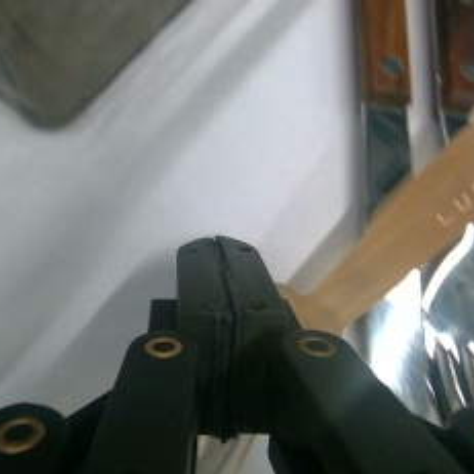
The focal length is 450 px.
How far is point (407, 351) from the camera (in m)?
0.11
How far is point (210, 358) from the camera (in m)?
0.08
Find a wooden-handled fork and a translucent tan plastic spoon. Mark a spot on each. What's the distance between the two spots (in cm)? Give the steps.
Wooden-handled fork: at (470, 308), depth ≈ 11.2 cm
Translucent tan plastic spoon: at (446, 206), depth ≈ 8.8 cm
Difference in the image plane ≈ 3.2 cm
Depth difference = 11.2 − 8.8 = 2.4 cm
Distance = √(difference in the image plane² + depth difference²) = √(3.2² + 2.4²) = 4.0 cm
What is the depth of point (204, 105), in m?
0.13
